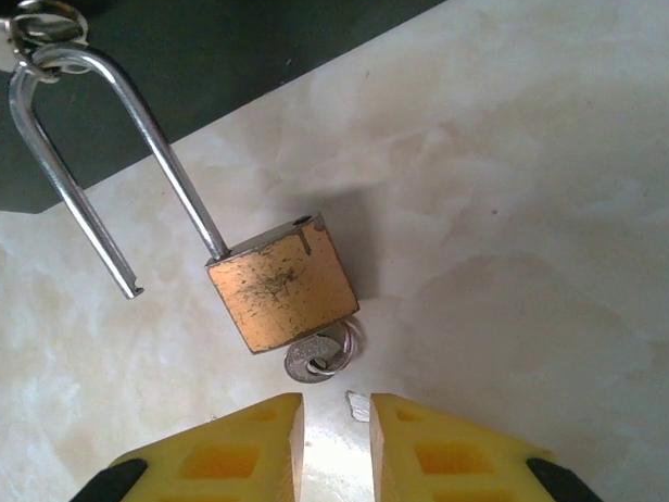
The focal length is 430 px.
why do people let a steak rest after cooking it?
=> resting helps the meat hold onto its juices when you cut it.
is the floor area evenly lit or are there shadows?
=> soft shadows, a bit uneven
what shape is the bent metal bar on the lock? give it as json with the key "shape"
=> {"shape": "u-shaped"}
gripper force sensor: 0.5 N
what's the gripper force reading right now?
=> 0.5 N
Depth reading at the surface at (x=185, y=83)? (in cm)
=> Approx. 11.6 centimetres.
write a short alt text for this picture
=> an unlocked, scuffed brass-coloured padlock lies on a pale marbled surface in front of a yellow gripper.
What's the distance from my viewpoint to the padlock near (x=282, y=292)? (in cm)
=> Approx. 10.0 centimetres.
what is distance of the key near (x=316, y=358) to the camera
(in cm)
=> Approx. 11.3 centimetres.
